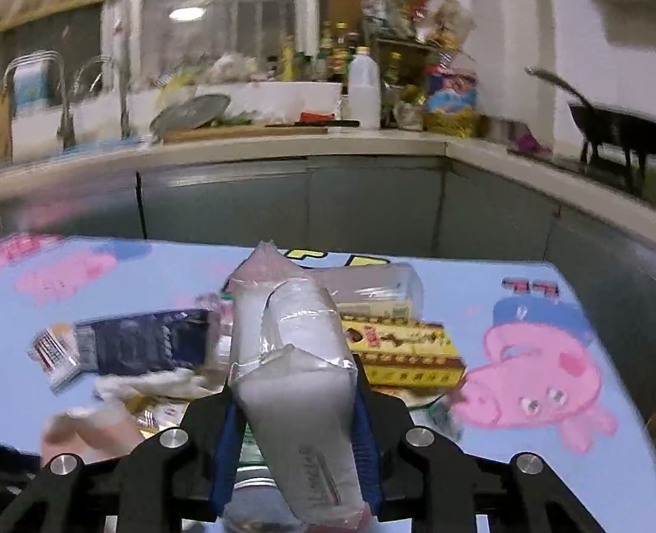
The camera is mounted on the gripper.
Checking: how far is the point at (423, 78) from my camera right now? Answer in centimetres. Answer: around 122 cm
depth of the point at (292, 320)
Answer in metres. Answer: around 0.10 m
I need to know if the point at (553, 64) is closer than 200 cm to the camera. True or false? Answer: true
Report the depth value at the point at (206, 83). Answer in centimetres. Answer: around 114 cm
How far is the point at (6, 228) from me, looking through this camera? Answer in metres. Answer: around 0.63 m
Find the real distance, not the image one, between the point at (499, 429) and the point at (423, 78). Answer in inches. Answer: around 51 in
